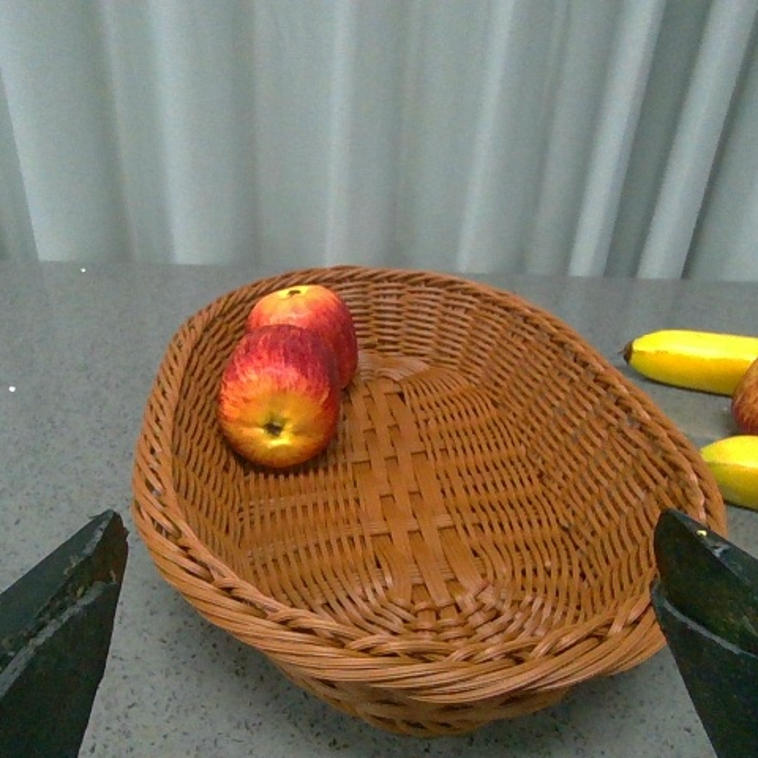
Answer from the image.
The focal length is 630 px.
If the end effector travels 20 cm straight along where it's pointed, does it stop short of the apple basket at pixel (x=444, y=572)? Yes or no?
=> no
If the end effector travels 10 cm straight along where it's pointed, does it stop short of the red-and-yellow apple at pixel (x=280, y=394)? Yes or no?
=> yes
Gripper pointing at the red-and-yellow apple at pixel (x=280, y=394) with under 5 cm of offset from its axis? Yes or no?
=> no
how much to nudge the hand left or right for the apple basket
Roughly is fine.
=> 5 cm right
